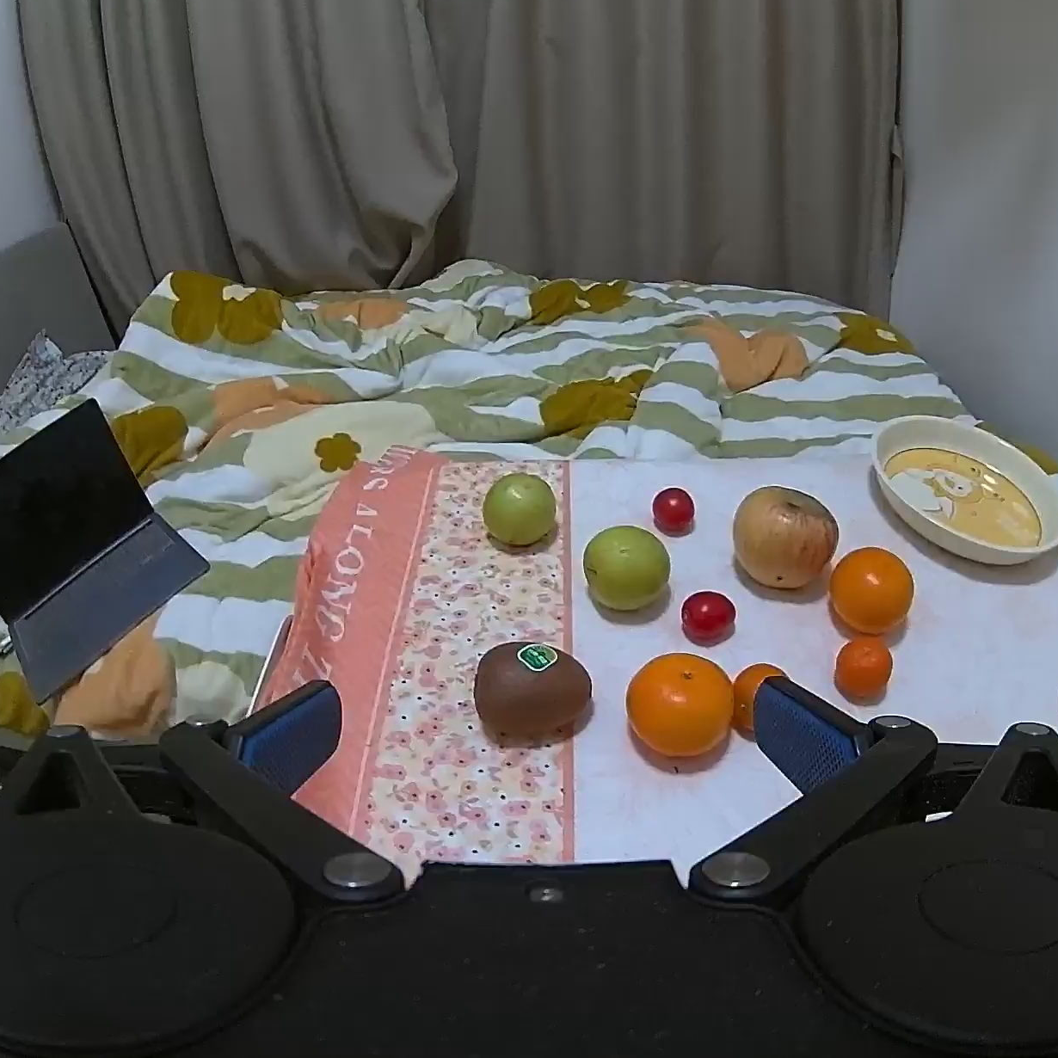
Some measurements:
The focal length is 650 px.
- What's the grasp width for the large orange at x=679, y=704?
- 2 in
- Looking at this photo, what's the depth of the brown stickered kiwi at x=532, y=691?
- 13 in
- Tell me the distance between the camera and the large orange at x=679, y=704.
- 12 in
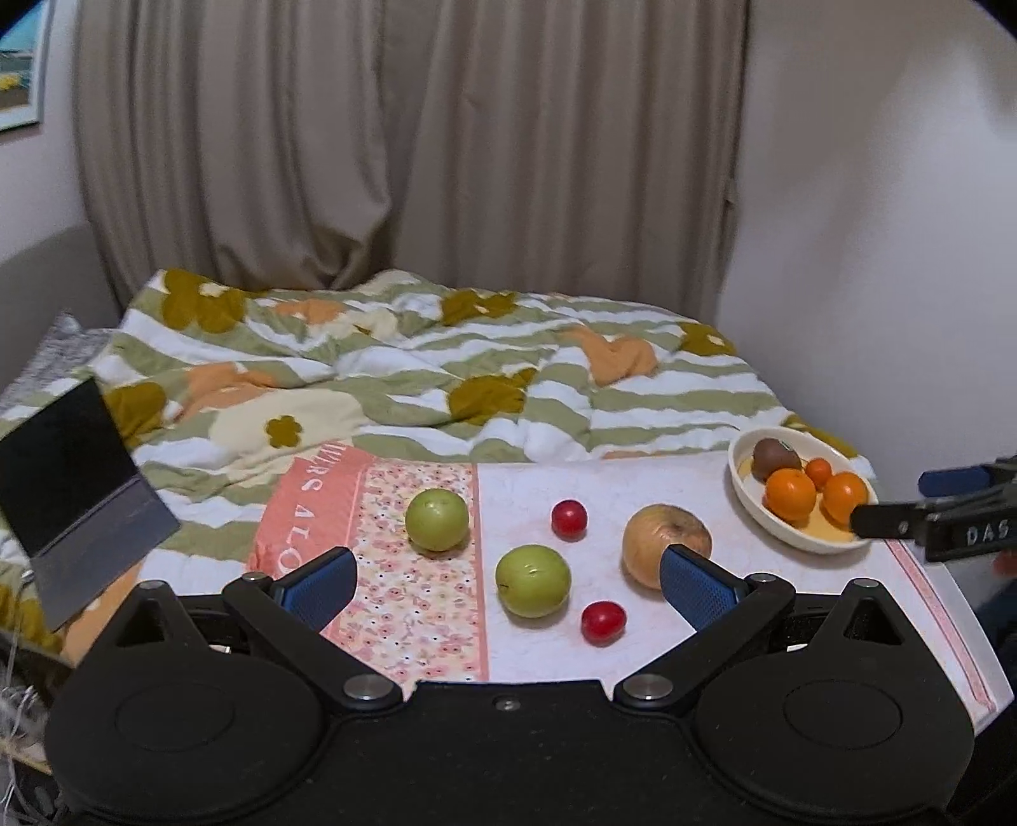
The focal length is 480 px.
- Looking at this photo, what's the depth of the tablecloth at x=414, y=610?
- 13 in
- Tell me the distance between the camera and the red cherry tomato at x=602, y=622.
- 12 in
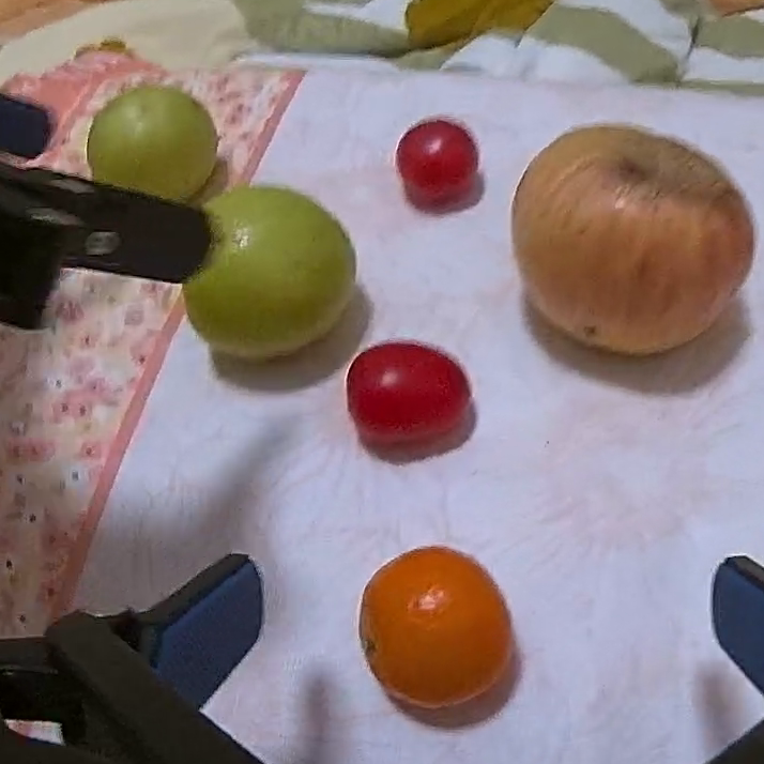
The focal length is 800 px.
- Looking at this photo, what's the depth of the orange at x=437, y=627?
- 7 in
